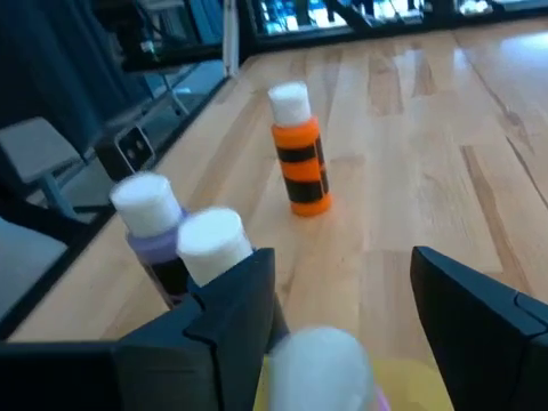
1. Should the photographer's focus distance for the white cap near 212,243 be set nearer or farther compared with that for the orange bottle near 297,133?
[1] farther
[2] nearer
2
2. If this photo were mirrored horizontally, would the white cap near 212,243 appear to the right or left of the orange bottle near 297,133?
[1] left
[2] right
2
3. Would moving the orange bottle near 297,133 leftward in the camera view bring it horizontally closer to the white cap near 212,243?
[1] no
[2] yes
2
4. After exchanging the positions of the white cap near 212,243 and the orange bottle near 297,133, would the camera see the orange bottle near 297,133 as the nearer of the two?
[1] no
[2] yes
2
